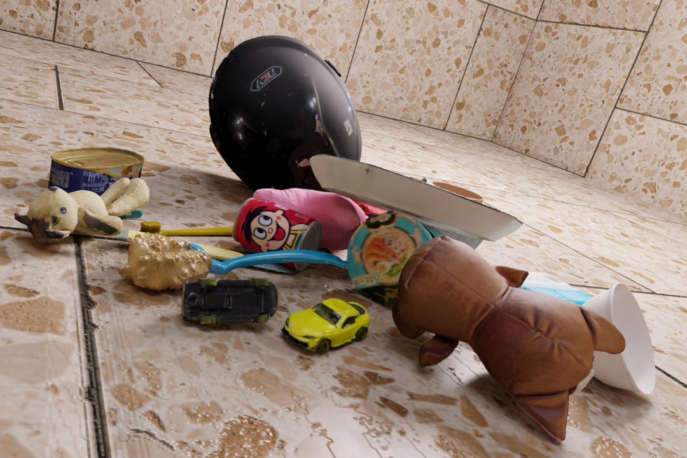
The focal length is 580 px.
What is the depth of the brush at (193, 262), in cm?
61.8
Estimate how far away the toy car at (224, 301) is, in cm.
53.8
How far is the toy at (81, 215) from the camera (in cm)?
63.9
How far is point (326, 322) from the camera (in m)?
0.55
